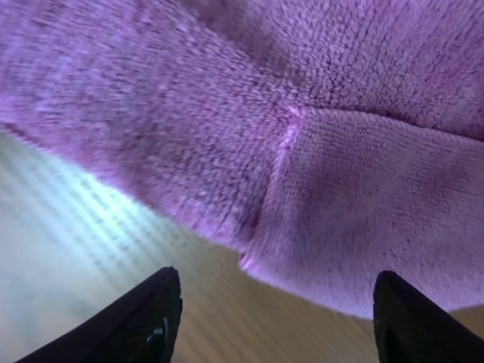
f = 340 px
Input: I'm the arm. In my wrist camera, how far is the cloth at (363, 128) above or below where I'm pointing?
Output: Up: 0.031 meters.
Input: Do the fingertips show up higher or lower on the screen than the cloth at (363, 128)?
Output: Lower.
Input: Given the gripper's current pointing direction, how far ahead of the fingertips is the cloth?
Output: About 0.060 meters.
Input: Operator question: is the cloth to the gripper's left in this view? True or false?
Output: False.
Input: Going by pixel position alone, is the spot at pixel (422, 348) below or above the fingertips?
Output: Below.
